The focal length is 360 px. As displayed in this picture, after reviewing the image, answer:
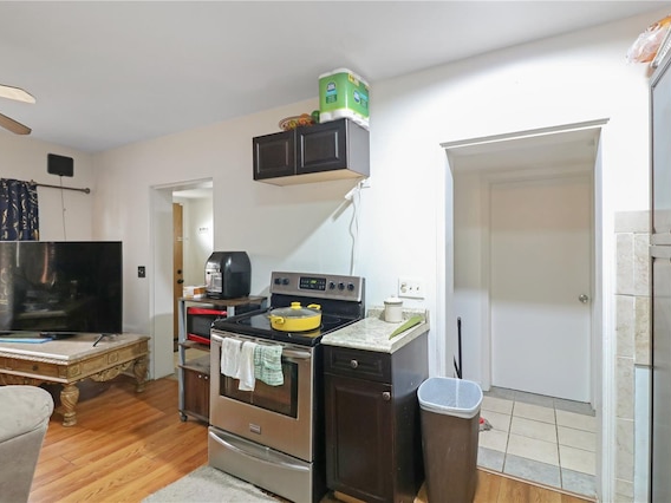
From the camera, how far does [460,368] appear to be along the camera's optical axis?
3220 mm

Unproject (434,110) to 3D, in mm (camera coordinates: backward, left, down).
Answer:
(-2131, -588, -841)

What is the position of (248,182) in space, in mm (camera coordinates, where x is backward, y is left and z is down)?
(-2947, 715, -570)

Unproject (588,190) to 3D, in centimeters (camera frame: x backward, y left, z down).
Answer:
(-292, -207, -50)

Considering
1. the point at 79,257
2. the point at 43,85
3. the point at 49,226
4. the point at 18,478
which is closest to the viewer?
the point at 18,478

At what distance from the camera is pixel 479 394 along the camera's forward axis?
192cm

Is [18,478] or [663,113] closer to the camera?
[18,478]

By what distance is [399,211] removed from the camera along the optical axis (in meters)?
2.24

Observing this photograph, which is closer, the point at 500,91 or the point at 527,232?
the point at 500,91

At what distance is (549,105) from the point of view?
1829 millimetres

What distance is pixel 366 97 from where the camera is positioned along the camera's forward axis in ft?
7.44

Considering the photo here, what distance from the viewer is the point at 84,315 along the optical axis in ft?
10.1

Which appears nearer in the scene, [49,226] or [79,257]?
[79,257]

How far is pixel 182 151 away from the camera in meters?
3.34

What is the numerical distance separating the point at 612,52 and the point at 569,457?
232 centimetres

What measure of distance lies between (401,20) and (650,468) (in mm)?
2371

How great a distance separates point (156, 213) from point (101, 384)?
1765 mm

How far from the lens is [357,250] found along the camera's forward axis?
2.42 meters

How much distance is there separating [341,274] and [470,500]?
1.45 m

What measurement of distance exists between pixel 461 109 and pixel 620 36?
750mm

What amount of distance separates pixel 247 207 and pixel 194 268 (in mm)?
3110

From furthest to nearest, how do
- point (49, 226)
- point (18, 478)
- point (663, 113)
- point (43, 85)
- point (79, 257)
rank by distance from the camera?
point (49, 226) > point (79, 257) > point (43, 85) > point (663, 113) > point (18, 478)

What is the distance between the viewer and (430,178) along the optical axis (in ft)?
7.02
